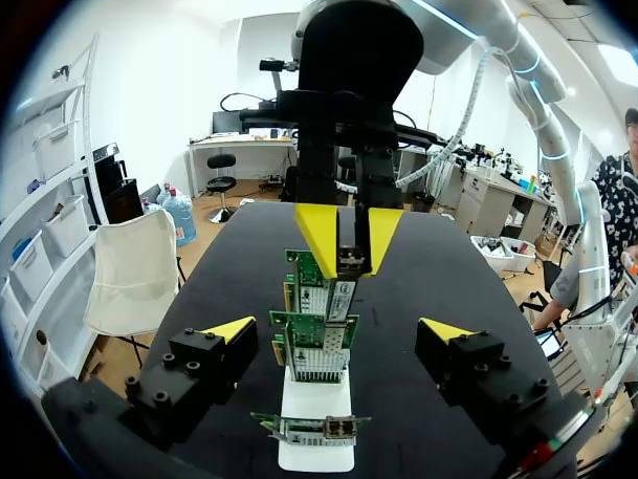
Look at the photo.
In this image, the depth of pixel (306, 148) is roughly 13.4 cm.
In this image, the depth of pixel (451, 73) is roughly 195.1 cm.
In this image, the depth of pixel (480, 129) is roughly 221.2 cm.
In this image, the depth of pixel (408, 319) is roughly 32.1 cm.
